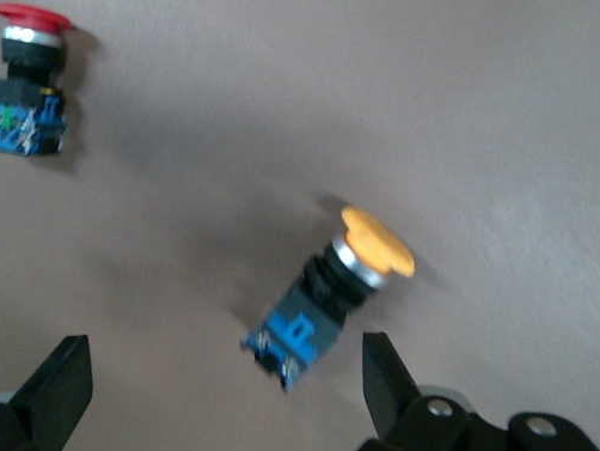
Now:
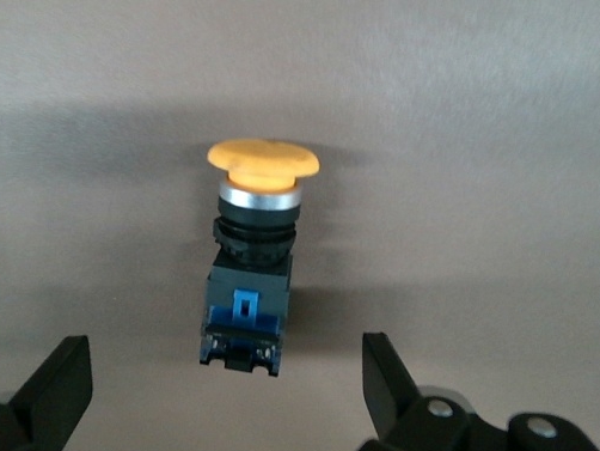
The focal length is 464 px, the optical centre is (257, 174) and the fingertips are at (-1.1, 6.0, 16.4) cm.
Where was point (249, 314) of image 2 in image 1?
[298, 336]
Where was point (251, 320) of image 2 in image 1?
[297, 342]
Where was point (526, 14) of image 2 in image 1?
out of view
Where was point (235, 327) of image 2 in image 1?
[282, 338]
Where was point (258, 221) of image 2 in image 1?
[347, 279]
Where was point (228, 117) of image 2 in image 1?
[366, 192]
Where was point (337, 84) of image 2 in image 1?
[457, 220]
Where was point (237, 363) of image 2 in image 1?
[262, 366]
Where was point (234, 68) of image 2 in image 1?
[393, 162]
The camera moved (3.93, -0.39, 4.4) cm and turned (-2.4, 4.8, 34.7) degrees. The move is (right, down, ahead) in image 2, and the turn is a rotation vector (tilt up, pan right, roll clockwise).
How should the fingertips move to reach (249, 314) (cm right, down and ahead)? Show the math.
In image 1: (298, 336)
Lens distortion: small
Corrected for the turn = (298, 336) rotated by (2.4, -4.8, -34.7) degrees = (338, 274)
Parallax in x = 338 - 249 = 89 px
Pixels from centre = 338 - 257 = 81 px
Depth = (focal length * move right - pixels from centre * move ahead) / parallax = (464 * 3.93 - 81 * 4.4) / 89 = (1823.52 - 356.4) / 89 = 1467.12 / 89 = 16.5 cm
Right of the camera = (x - centre x) * depth / focal length = (249 - 257) * 16.5 / 464 = -0.3 cm
Down from the camera = (y - centre y) * depth / focal length = (314 - 174) * 16.5 / 464 = 5.0 cm
Offset = (right, down, depth) - fingertips = (-0.3, 5.0, 16.5) - (-1.1, 6.0, 16.4) = (0.8, -1.0, 0.1) cm
Between the fingers? maybe
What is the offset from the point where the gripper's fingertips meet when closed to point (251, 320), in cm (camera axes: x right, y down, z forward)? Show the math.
In image 1: (297, 342)
Lens distortion: small
Corrected for the turn = (297, 342) rotated by (2.4, -4.8, -34.7) degrees = (341, 280)
Parallax in x = 341 - 251 = 90 px
Pixels from centre = 341 - 257 = 84 px
Depth = (focal length * move right - pixels from centre * move ahead) / parallax = (464 * 3.93 - 84 * 4.4) / 90 = (1823.52 - 369.6) / 90 = 1453.92 / 90 = 16.2 cm
Right of the camera = (x - centre x) * depth / focal length = (251 - 257) * 16.2 / 464 = -0.2 cm
Down from the camera = (y - centre y) * depth / focal length = (320 - 174) * 16.2 / 464 = 5.1 cm
Offset = (right, down, depth) - fingertips = (-0.2, 5.1, 16.2) - (-1.1, 6.0, 16.4) = (0.9, -0.9, -0.2) cm
Between the fingers? yes
